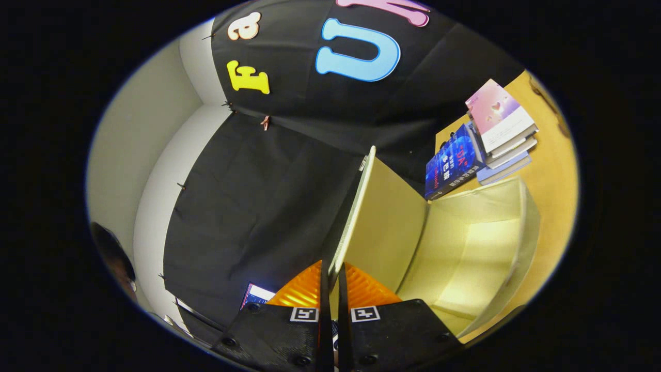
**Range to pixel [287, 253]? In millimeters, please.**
863 mm.

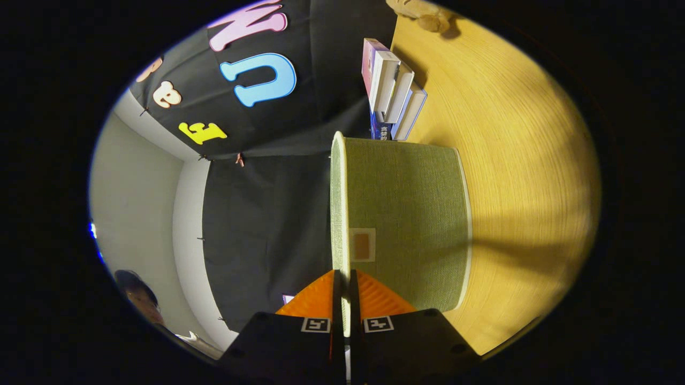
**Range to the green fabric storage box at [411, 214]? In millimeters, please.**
181 mm.

